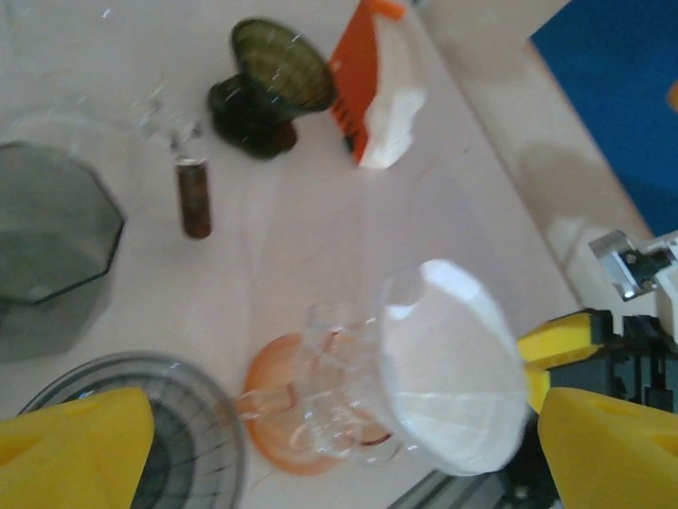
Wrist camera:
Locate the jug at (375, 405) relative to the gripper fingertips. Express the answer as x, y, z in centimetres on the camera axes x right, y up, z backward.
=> 1.6, -3.7, -10.4
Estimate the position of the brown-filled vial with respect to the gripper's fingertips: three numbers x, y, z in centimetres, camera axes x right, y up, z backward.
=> -9.6, 8.7, -17.2
